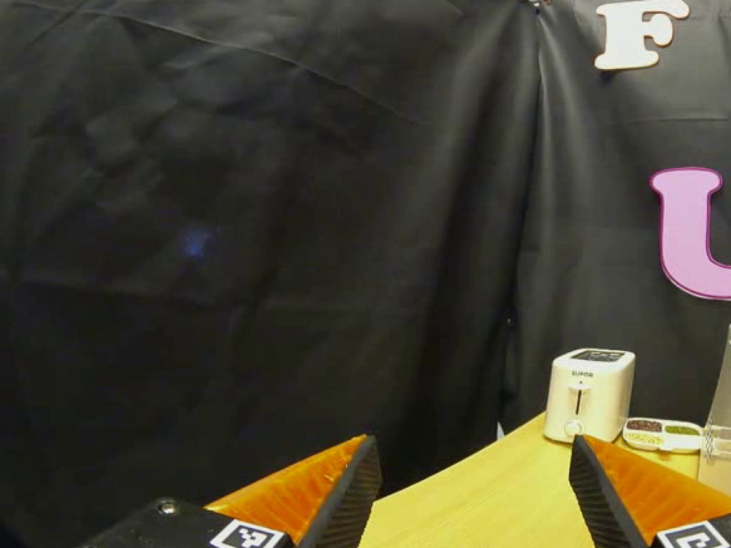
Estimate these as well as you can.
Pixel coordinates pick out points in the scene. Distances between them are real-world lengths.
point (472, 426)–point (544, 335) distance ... 0.280 metres.
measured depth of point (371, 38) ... 0.575 metres.
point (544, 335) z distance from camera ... 0.801 metres.
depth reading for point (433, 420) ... 0.700 metres.
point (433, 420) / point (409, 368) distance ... 0.154 metres.
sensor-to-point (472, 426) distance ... 0.780 metres.
